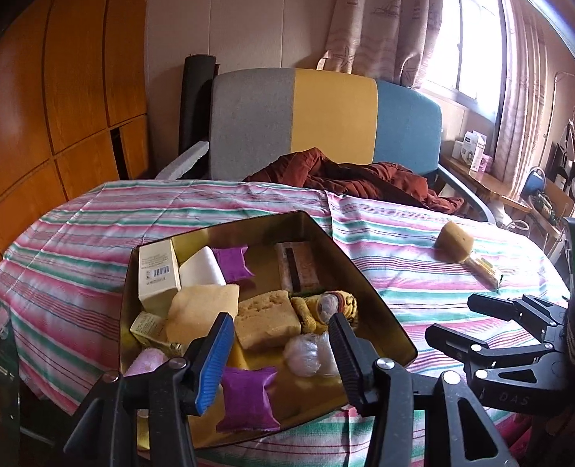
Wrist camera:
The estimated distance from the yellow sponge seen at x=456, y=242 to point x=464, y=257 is 3 centimeters.
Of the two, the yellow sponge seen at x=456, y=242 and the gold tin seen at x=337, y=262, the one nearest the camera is the gold tin.
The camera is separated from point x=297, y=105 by 93 centimeters.
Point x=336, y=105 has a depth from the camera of 92 centimeters.
